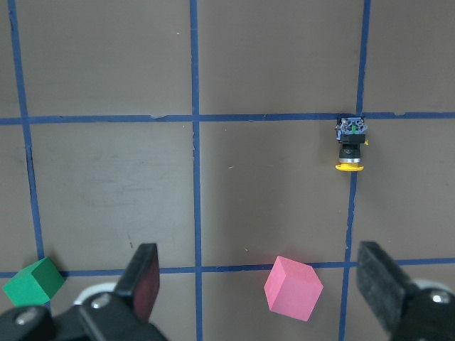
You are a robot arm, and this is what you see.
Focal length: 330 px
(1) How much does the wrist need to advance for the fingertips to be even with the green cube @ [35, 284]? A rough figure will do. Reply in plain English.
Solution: About 26 centimetres along the axis.
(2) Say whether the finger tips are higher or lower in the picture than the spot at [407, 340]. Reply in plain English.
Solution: The finger tips are higher in the picture.
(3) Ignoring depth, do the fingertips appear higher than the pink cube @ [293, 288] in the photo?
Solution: Yes.
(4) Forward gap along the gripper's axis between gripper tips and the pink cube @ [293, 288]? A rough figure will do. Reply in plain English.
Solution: About 28 centimetres, forward only.
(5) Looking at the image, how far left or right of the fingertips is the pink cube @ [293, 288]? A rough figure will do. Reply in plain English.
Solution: Something like 7 centimetres right.
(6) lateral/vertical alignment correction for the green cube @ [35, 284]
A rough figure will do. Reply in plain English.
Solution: Slide 29 centimetres left and 18 centimetres down.
